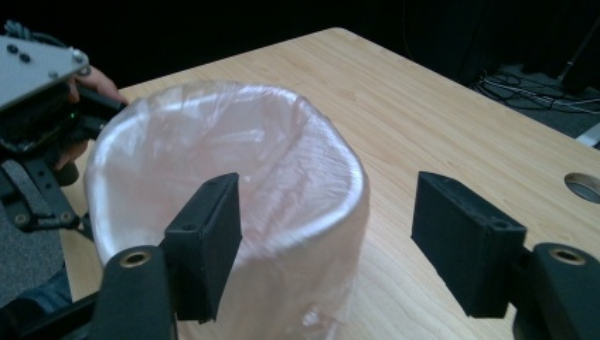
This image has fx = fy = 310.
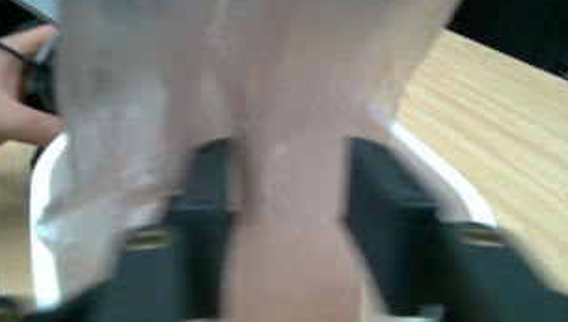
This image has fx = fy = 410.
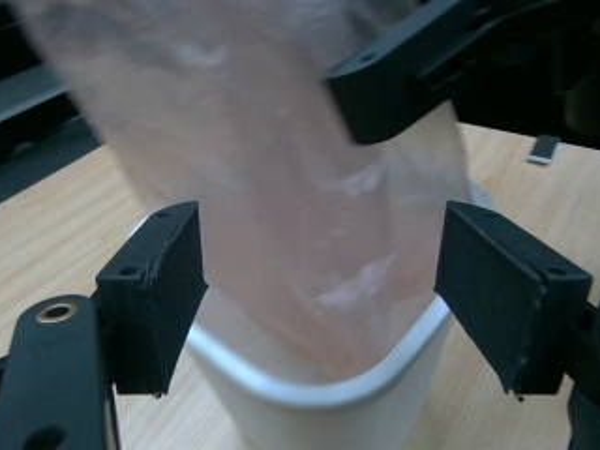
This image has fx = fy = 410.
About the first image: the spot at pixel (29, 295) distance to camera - 33.7 centimetres.
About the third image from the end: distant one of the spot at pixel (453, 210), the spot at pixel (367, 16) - The spot at pixel (367, 16).
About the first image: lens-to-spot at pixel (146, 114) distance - 18.1 centimetres.
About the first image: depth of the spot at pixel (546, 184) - 36.2 centimetres.
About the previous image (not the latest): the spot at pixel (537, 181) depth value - 36.0 centimetres.
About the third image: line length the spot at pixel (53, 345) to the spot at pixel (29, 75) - 223.7 centimetres.
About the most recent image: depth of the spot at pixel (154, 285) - 7.2 centimetres.
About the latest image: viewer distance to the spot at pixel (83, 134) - 204.6 centimetres.
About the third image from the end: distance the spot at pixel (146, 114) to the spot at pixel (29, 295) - 31.1 centimetres.
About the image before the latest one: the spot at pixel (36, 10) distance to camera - 20.6 centimetres.
